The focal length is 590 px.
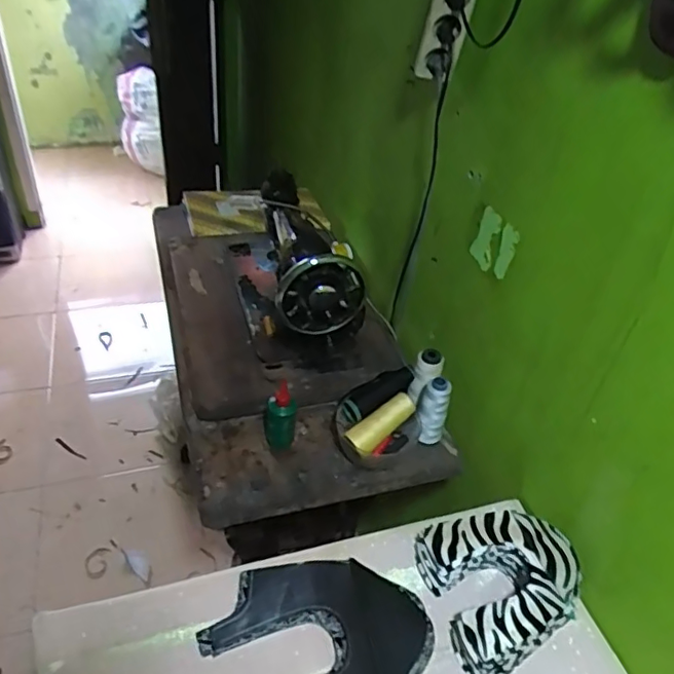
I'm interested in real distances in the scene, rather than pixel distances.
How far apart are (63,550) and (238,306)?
864mm

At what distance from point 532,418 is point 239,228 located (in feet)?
2.450

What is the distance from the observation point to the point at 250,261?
46.53 inches

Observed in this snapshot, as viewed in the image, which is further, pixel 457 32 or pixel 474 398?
pixel 474 398

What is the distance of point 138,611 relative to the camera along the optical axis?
25.96 inches

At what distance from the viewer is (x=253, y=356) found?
999 millimetres

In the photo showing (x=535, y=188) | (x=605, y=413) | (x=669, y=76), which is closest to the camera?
(x=669, y=76)

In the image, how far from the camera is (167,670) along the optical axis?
61.7cm

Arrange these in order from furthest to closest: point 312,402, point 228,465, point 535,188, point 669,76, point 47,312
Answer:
point 47,312
point 312,402
point 228,465
point 535,188
point 669,76

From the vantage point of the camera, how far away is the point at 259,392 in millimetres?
928

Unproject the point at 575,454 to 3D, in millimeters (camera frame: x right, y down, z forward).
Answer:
(290, 143, 713)

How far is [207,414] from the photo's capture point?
887mm

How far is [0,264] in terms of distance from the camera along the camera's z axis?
7.450ft

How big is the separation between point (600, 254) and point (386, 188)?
2.191 feet

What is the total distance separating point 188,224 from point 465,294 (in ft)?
2.179

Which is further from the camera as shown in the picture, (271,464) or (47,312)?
(47,312)

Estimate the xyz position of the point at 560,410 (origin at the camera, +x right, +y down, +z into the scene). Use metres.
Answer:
(0.277, 0.091, 0.730)

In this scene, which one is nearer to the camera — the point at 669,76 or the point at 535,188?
the point at 669,76

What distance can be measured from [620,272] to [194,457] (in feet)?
1.951

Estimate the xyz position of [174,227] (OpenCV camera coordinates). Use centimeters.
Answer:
(-36.3, -24.4, 131.2)

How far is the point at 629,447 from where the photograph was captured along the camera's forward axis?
0.622 m

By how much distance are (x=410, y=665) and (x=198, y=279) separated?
758 millimetres

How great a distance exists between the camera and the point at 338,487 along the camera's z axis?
0.819 metres
